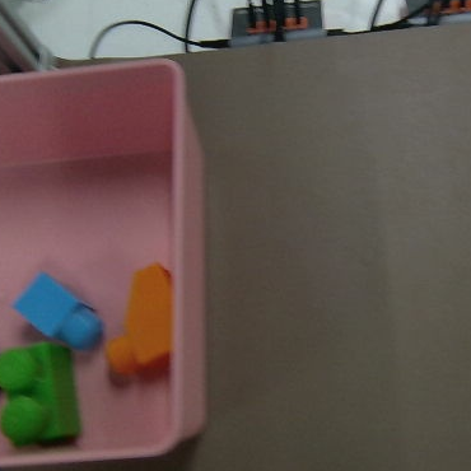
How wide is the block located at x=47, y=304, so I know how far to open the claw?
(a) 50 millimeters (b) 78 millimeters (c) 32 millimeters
c

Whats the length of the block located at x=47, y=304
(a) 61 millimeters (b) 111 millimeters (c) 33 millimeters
a

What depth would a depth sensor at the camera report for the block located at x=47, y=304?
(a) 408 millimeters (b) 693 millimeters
a

